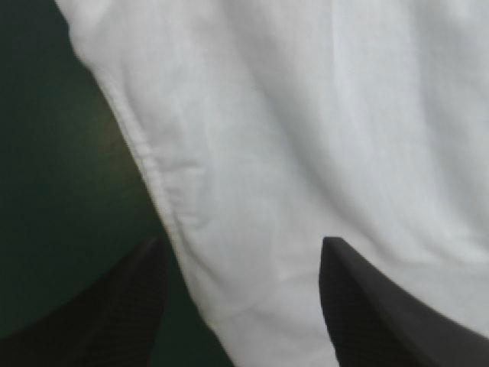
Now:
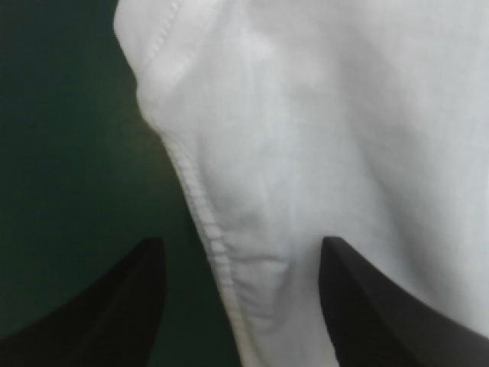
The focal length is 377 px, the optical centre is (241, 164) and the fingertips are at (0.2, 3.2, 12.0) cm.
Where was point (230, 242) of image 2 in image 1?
[158, 156]
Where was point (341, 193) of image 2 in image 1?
[241, 107]
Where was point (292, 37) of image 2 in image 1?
out of view
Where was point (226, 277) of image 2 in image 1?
[158, 189]
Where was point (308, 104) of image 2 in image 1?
[206, 35]
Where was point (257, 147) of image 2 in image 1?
[169, 70]
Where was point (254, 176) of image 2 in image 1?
[169, 94]
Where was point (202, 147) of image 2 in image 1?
[126, 74]
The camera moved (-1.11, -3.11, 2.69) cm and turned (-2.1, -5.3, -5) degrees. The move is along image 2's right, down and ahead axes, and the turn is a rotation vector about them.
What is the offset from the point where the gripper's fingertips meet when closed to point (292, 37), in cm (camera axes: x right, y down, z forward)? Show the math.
Match in image 1: out of view, so can't triangulate
Depth by eye ≈ 10.4 cm
Right of the camera = (x − centre x) × depth / focal length = (292 − 241) × 10.4 / 377 = 1.4 cm
Down from the camera = (y − centre y) × depth / focal length = (37 − 164) × 10.4 / 377 = -3.5 cm
Offset = (right, down, depth) − fingertips = (1.4, -3.5, 10.4) − (0.2, 3.2, 12.0) = (1.2, -6.7, -1.6) cm
Is that point where the fingertips would close? no
